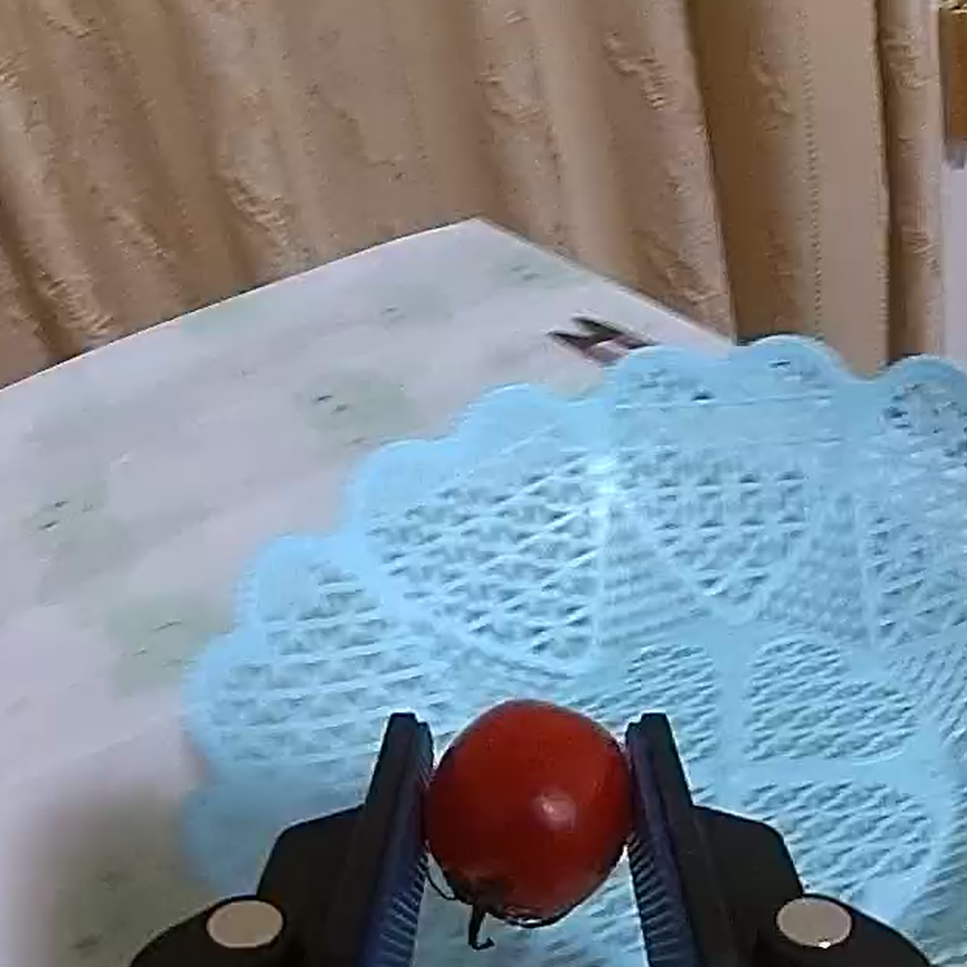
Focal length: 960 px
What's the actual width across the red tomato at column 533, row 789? 2.5 cm
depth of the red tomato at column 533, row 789 10.2 cm
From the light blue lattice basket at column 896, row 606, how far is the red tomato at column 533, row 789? 16.4 cm
